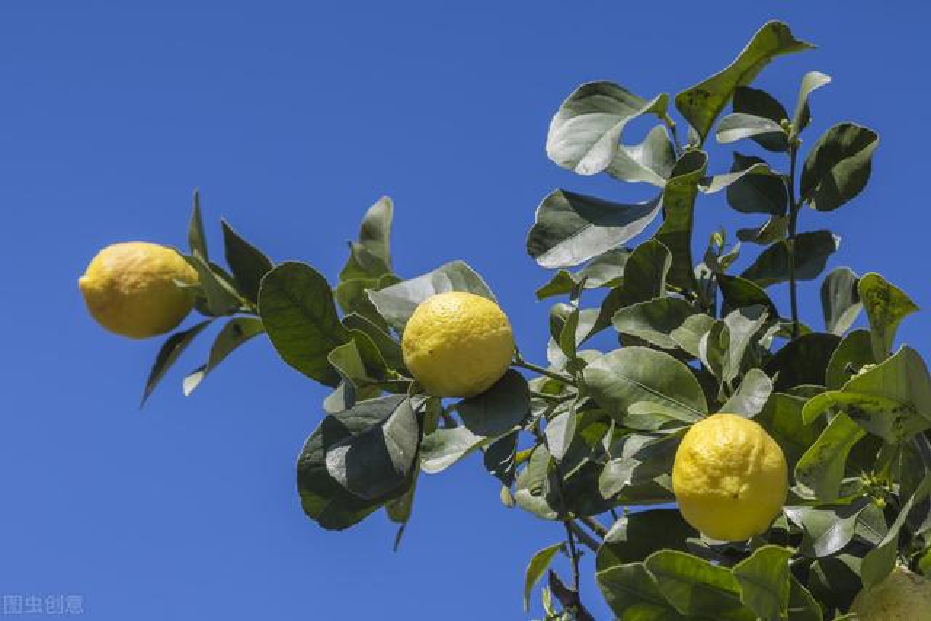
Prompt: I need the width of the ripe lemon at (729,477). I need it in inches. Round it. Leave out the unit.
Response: 3

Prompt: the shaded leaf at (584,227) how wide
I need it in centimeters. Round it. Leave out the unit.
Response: 4

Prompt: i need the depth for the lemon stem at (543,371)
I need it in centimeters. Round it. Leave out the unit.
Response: 120

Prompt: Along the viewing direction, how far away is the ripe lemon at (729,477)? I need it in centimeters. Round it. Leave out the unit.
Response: 107

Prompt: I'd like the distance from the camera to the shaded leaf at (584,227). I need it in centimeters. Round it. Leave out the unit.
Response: 125

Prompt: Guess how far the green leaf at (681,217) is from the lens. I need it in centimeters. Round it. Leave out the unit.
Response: 126

